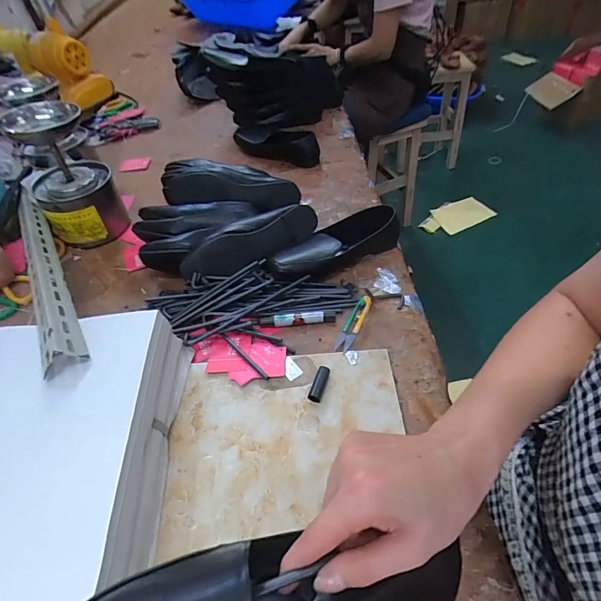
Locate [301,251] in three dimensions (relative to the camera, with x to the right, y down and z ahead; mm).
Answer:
(1, -80, 611)

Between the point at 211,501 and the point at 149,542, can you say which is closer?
the point at 149,542

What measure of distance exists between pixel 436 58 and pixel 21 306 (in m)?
2.03

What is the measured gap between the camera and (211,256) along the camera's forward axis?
585 millimetres

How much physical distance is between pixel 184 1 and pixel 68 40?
730mm

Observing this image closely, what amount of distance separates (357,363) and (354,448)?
0.824 ft

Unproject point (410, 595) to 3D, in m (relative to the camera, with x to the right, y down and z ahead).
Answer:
(0.068, 0.183, 0.232)

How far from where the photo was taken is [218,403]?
1.540 feet

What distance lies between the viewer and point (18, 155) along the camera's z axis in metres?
0.84

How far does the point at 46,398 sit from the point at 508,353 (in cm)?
44.9

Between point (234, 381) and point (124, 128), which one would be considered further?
point (124, 128)

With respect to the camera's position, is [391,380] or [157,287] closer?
[391,380]

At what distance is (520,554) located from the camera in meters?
0.34

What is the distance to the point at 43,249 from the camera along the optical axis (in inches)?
23.20

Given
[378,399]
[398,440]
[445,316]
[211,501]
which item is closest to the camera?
[398,440]

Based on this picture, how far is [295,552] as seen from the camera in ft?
0.74

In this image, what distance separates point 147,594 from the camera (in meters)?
0.22

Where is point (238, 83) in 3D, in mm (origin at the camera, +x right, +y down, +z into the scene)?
(-155, -543, 939)

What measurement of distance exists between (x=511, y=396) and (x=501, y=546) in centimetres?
18.1

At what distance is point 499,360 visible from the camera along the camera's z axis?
1.032ft

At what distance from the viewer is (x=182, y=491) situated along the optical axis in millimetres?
404

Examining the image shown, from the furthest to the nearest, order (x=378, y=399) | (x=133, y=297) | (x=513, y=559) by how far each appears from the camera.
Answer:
(x=133, y=297) > (x=378, y=399) > (x=513, y=559)

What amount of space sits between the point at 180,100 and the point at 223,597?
1.22 meters
